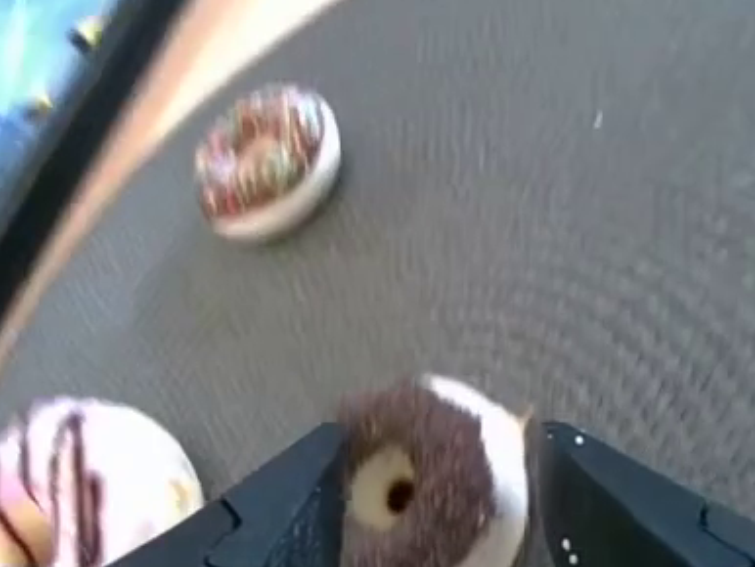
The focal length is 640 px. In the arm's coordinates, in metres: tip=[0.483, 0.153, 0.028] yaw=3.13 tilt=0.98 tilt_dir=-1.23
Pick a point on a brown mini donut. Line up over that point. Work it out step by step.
Brown mini donut: at (413, 497)
Spot straight below the gripper: (472, 471)
Offset right in the image: about -0.012 m
Offset up in the image: about -0.002 m
Image right, in the arm's axes = (cos(yaw), sin(yaw)) = (cos(3.13), sin(3.13)) = (-1.000, 0.012)
Image up, in the arm's axes = (-sin(yaw), cos(yaw)) = (-0.012, -1.000)
Move = offset right * image right + offset up * image up = -0.012 * (-1.000, 0.012) + (-0.002) * (-0.012, -1.000) = (0.012, 0.002) m
Target = tip + move = (0.483, 0.153) + (0.012, 0.002) = (0.495, 0.155) m
Distance to move = sqrt(0.012^2 + 0.002^2) = 0.012 m
Lined up already (within 0.02 m)? 0.012 < 0.02, so yes
